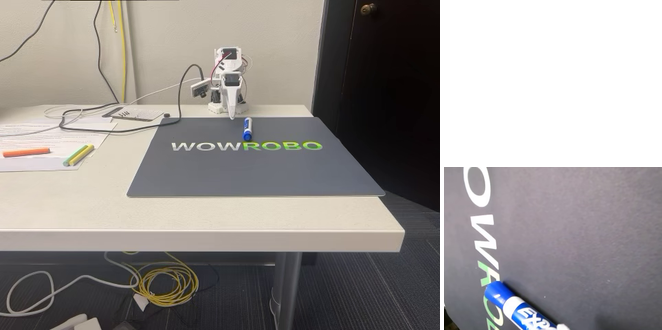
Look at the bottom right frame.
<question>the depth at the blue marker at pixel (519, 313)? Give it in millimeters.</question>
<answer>123mm</answer>
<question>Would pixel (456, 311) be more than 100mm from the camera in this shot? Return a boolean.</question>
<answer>true</answer>
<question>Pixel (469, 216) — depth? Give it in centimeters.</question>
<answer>16.0cm</answer>
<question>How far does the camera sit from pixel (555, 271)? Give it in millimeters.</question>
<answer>107mm</answer>
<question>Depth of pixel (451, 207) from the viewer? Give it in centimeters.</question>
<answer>18.2cm</answer>
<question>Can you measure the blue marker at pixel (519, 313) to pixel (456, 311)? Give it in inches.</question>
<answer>9.6in</answer>
